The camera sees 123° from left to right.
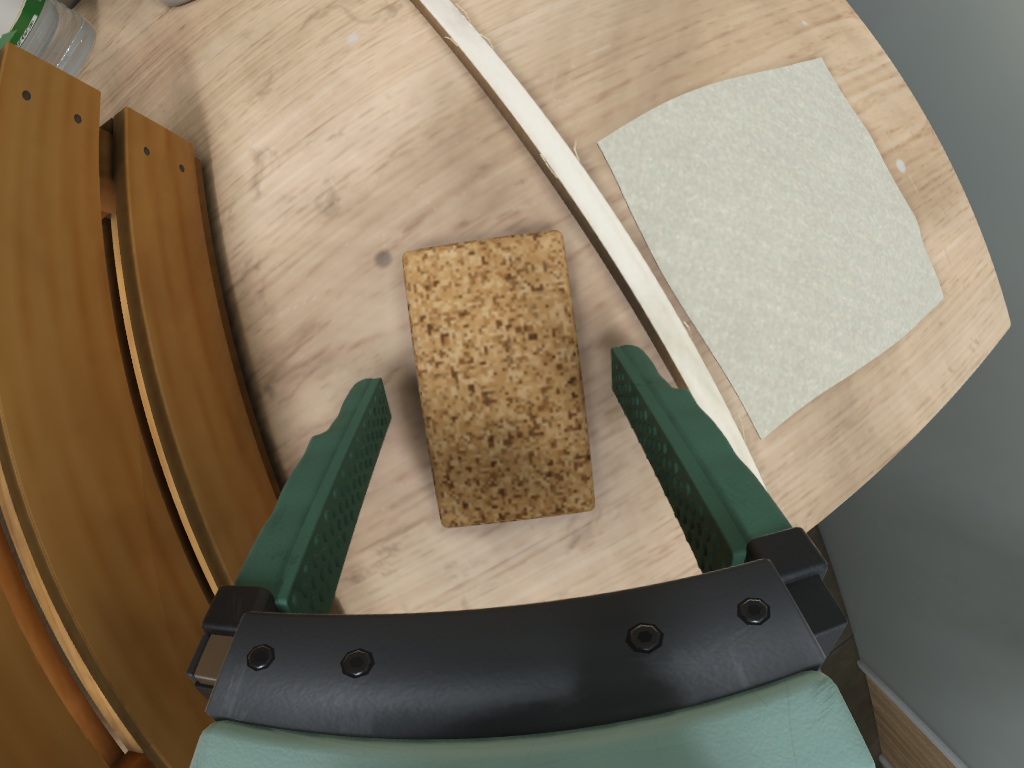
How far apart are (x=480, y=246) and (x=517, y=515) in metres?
0.103

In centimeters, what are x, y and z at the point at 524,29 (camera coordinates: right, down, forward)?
(0.6, -17.5, 19.0)

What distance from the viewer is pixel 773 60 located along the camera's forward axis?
0.188 meters

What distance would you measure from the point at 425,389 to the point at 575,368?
5.6 centimetres

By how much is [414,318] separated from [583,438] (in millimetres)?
78

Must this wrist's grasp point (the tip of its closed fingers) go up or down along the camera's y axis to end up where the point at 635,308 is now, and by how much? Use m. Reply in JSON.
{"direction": "up", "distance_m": 0.032}

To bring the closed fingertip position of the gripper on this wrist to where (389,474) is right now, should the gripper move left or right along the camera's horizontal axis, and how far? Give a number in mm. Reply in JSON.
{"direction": "left", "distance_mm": 51}

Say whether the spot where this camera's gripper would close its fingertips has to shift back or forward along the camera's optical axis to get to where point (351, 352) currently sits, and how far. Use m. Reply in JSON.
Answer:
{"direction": "forward", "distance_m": 0.036}

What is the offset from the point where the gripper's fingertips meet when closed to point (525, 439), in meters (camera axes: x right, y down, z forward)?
(0.010, 0.021, 0.009)

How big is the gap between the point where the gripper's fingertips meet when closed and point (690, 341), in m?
0.082

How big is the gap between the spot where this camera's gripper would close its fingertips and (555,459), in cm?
3.7

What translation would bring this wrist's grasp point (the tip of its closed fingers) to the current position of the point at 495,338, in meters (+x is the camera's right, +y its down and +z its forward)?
(-0.001, -0.016, 0.006)

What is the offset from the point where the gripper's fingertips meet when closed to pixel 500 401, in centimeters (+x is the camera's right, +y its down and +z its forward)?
(0.1, 0.7, 0.8)

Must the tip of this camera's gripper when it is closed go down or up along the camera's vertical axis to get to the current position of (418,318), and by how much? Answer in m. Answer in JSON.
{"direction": "up", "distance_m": 0.024}

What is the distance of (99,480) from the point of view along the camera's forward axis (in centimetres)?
9.7

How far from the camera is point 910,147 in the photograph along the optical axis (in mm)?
189

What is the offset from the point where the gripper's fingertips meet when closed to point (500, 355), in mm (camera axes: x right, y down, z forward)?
(1, -10, 7)

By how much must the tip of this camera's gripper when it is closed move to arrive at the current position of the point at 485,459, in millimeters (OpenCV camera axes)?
(-5, 29, 10)

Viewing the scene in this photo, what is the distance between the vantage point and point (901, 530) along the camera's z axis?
0.684m

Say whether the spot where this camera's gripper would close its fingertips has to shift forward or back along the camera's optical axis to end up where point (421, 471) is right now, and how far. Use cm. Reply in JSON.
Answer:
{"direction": "forward", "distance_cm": 4.1}
